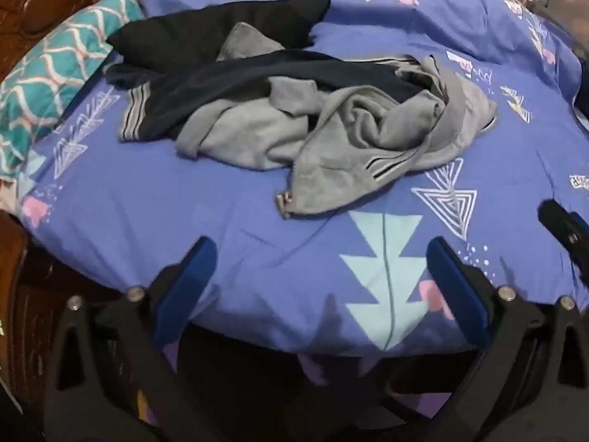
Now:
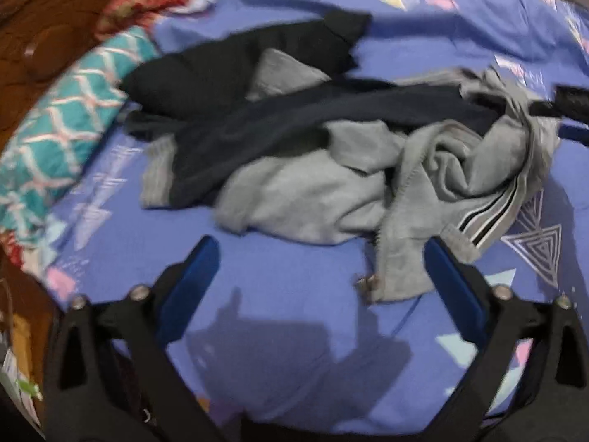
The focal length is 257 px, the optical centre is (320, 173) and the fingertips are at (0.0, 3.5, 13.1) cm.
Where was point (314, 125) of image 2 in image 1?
[260, 78]
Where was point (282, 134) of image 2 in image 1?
[235, 83]
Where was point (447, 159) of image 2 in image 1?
[362, 114]
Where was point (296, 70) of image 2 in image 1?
[259, 41]
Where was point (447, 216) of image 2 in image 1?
[356, 157]
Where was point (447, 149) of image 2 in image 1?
[364, 107]
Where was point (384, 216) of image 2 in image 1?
[301, 147]
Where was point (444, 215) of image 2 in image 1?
[354, 155]
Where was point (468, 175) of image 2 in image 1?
[380, 129]
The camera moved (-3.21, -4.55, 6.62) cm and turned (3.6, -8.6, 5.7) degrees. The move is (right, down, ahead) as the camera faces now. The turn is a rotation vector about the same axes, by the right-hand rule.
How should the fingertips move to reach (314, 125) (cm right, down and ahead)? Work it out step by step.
Match in image 1: (260, 78)
Lens distortion: too large to triangulate
Depth ≈ 24.3 cm
Right of the camera = (x - centre x) · depth / focal length = (314 - 320) · 24.3 / 257 = -0.6 cm
Down from the camera = (y - centre y) · depth / focal length = (125 - 173) · 24.3 / 257 = -4.5 cm
Offset = (right, down, depth) - fingertips = (-0.6, -4.5, 24.3) - (0.0, 3.5, 13.1) = (-0.6, -8.0, 11.2) cm
Between the fingers? no
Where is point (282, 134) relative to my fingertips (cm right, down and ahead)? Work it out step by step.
Match in image 1: (235, 83)
Lens distortion: too large to triangulate
Depth ≈ 24.6 cm
Right of the camera ≈ -3.8 cm
Down from the camera ≈ -3.9 cm
Offset = (right, down, depth) - fingertips = (-3.8, -3.9, 24.6) - (0.0, 3.5, 13.1) = (-3.8, -7.4, 11.5) cm
Between the fingers? no
